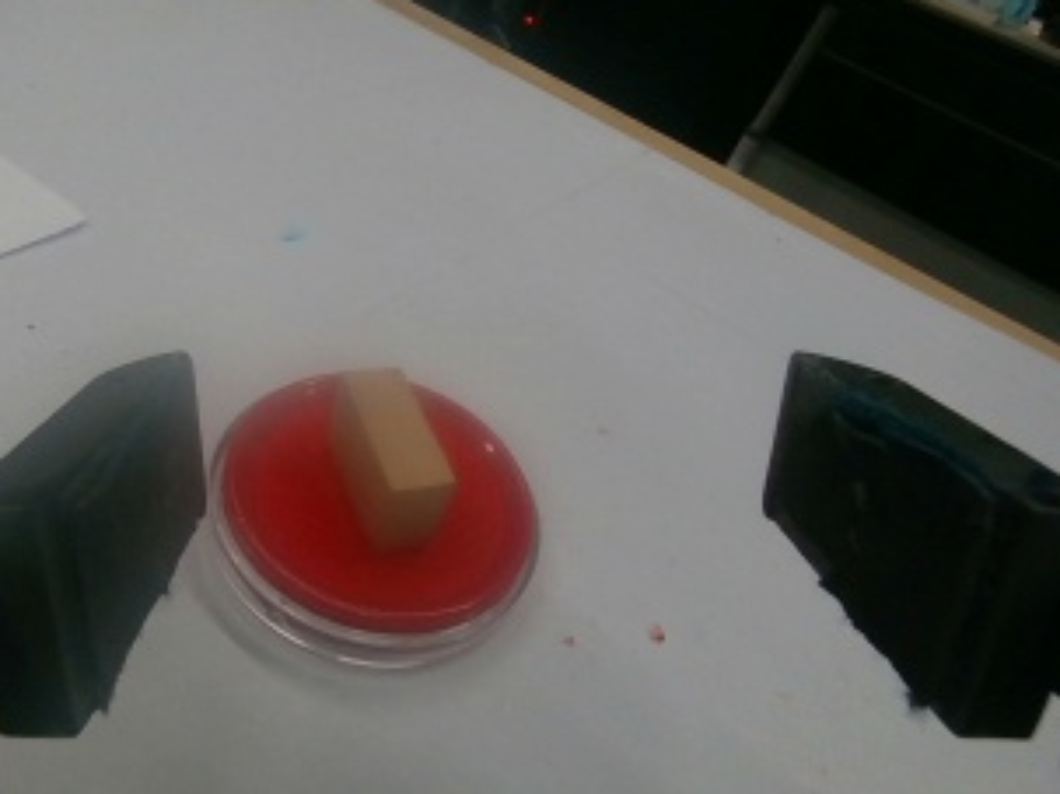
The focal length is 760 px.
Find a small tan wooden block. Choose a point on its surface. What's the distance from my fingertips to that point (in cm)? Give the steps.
Where the fingertips would meet: at (485, 418), depth ≈ 11.2 cm
Small tan wooden block: at (386, 452), depth ≈ 15.9 cm
Forward = object depth - fingertip depth = 15.9 - 11.2 = 4.7 cm
Right of the fingertips ≈ -1.7 cm
Down from the fingertips ≈ 1.0 cm
Total distance = sqrt(forward^2 + right^2 + down^2) = sqrt(4.7^2 + (-1.7)^2 + 1.0^2) = 5.1 cm
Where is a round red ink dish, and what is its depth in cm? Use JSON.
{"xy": [379, 610], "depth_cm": 15.6}
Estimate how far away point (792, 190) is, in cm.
162.5
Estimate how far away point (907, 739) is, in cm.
19.1
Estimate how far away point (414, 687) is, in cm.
16.3
